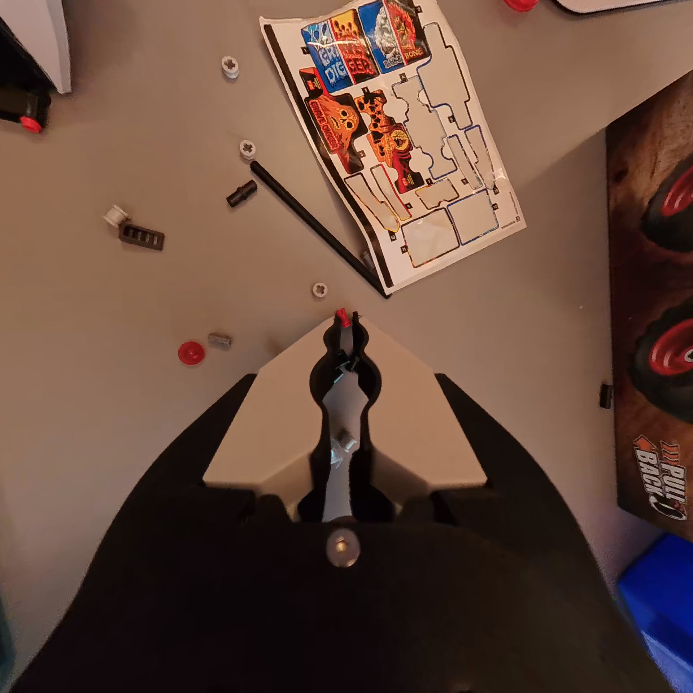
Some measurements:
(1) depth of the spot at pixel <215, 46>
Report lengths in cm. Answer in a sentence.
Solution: The camera sees the spot at pixel <215, 46> at a depth of 14.0 centimeters.
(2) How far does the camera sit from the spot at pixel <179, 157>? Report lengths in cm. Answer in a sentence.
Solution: The distance from the camera to the spot at pixel <179, 157> comes out to 13.7 centimeters.
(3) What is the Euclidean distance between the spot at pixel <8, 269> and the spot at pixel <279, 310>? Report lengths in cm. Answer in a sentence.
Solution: distance from the spot at pixel <8, 269> to the spot at pixel <279, 310> is roughly 11.3 centimeters
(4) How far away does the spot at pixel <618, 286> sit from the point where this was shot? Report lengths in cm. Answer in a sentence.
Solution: In camera coordinates, the spot at pixel <618, 286> has a depth of 19.3 centimeters.
